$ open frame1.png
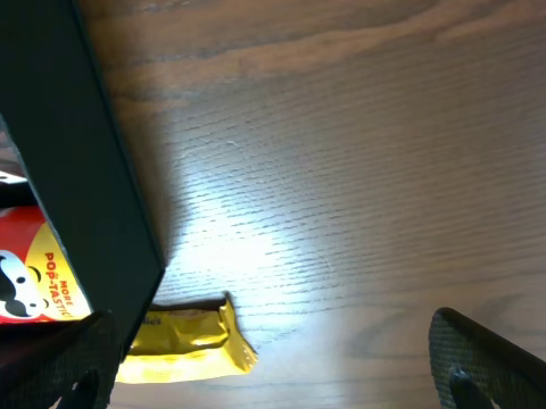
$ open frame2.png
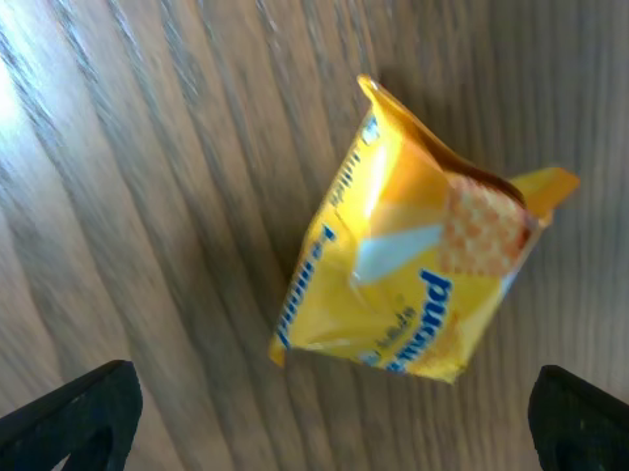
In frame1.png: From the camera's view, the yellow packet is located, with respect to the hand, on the left.
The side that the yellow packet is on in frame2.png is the right.
